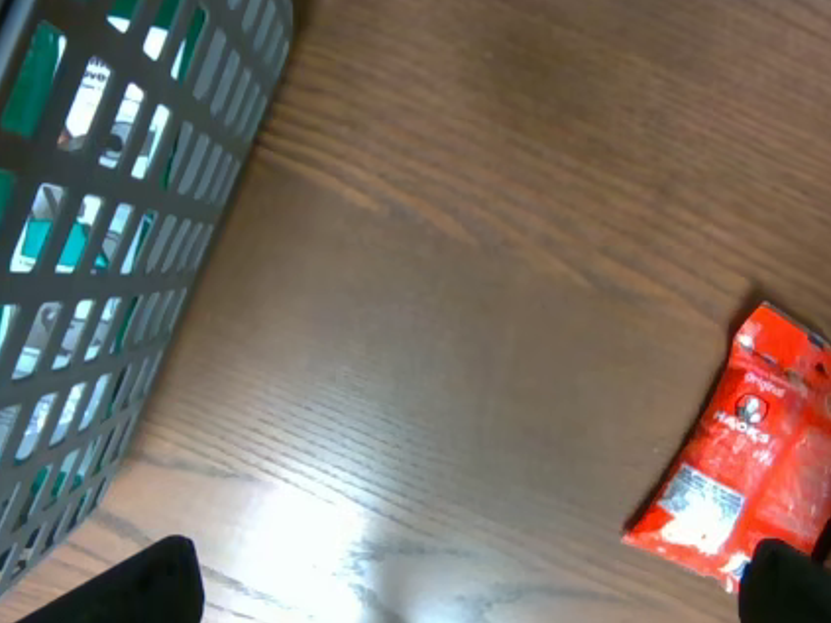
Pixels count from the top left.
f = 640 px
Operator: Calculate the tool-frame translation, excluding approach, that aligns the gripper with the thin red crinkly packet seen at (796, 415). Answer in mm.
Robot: Move 194 millimetres right and 127 millimetres down.
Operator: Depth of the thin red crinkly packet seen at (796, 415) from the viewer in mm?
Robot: I'd estimate 373 millimetres.
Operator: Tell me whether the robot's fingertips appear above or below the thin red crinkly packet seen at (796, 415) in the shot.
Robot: In the shot, the robot's fingertips are below the thin red crinkly packet seen at (796, 415).
